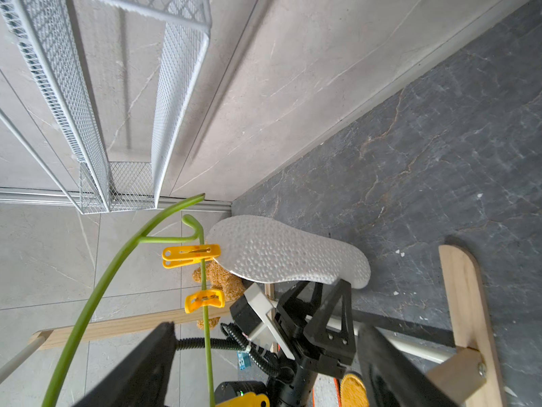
**Question:** How far forward, along the gripper's axis, is the pale dimpled grey-white insole from the tips of the jaws?
[a] 0.026 m
[b] 0.056 m
[c] 0.122 m
**Answer:** c

**Question:** Sighting down the gripper, is the pale dimpled grey-white insole within 0.032 m of that line?
[a] No
[b] Yes
**Answer:** a

**Question:** From fingertips to the yellow clip seen at x=184, y=255, what's the distance?
[a] 0.209 m
[b] 0.295 m
[c] 0.105 m
[d] 0.148 m
**Answer:** c

